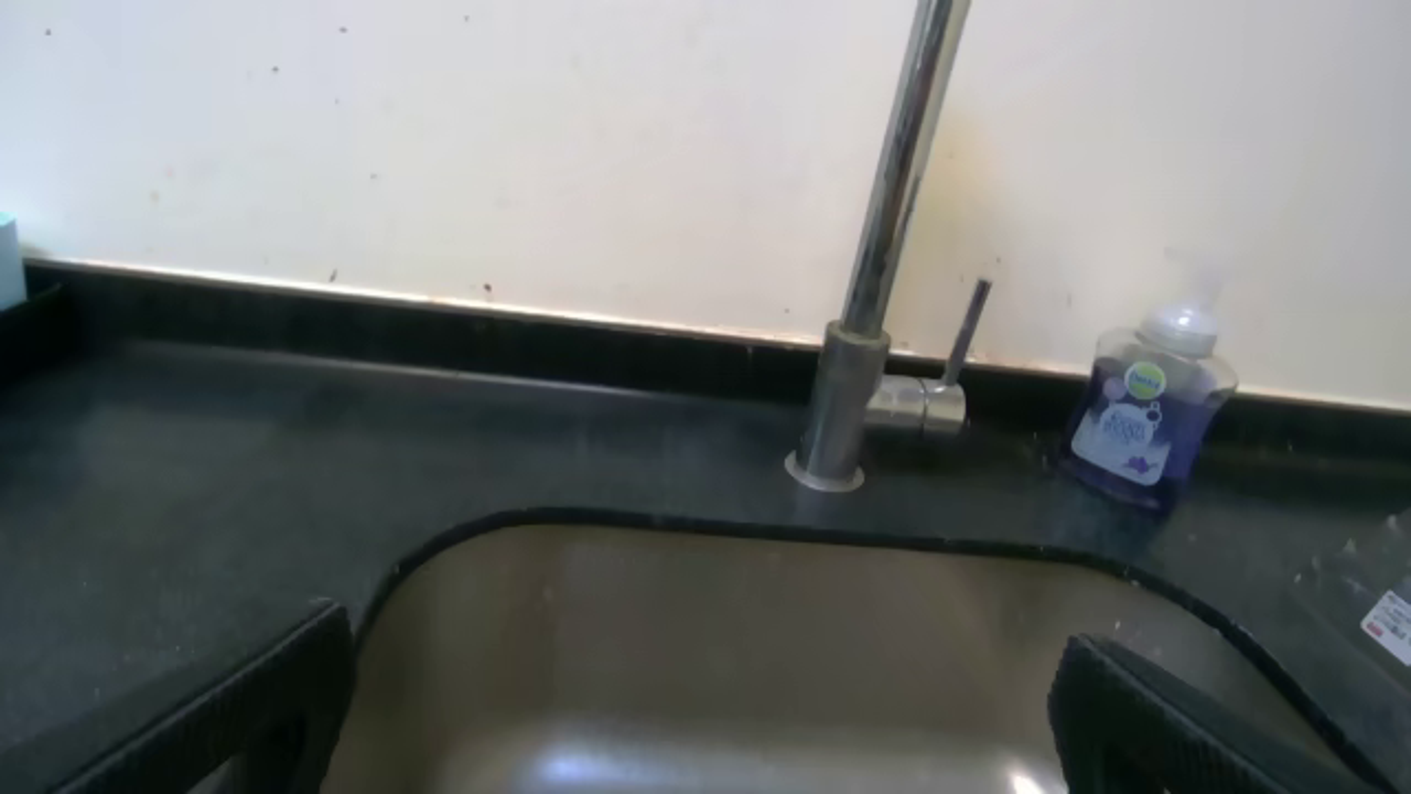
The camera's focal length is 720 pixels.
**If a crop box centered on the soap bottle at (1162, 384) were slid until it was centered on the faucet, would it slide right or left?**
left

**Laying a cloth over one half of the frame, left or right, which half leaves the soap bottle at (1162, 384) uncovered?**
left

